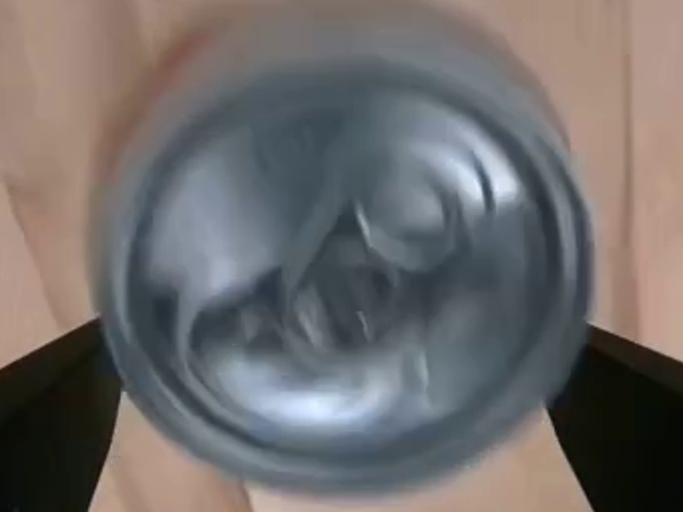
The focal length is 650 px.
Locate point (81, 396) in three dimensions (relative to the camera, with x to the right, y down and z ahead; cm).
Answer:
(-3.5, 1.9, 8.6)

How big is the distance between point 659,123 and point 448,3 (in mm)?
71

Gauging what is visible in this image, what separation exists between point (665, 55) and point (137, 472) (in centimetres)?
20.8

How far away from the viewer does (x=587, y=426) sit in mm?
97

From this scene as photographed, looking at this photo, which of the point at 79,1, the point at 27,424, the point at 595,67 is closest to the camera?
the point at 27,424

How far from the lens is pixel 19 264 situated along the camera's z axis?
18.9 centimetres

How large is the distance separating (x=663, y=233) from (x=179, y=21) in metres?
0.156

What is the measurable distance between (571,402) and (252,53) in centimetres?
12.0

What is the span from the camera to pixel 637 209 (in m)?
0.203

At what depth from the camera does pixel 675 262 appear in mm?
211

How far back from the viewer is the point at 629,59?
0.186 m

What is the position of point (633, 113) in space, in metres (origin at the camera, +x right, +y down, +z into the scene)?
(0.082, -0.041, 0.192)

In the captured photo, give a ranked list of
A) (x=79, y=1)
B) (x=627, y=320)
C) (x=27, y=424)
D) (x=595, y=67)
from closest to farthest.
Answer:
1. (x=27, y=424)
2. (x=79, y=1)
3. (x=595, y=67)
4. (x=627, y=320)

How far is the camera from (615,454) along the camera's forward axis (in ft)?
0.300

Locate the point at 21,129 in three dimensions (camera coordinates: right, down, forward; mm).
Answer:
(-90, -36, 174)

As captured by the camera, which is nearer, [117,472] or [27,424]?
[27,424]

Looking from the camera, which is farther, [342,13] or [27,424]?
[342,13]

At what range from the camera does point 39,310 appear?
0.195m

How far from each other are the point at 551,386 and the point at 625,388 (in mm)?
20

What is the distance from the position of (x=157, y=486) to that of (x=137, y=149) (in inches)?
4.67

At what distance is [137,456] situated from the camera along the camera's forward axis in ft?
0.716

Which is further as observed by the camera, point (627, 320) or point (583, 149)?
point (627, 320)

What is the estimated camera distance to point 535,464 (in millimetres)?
236
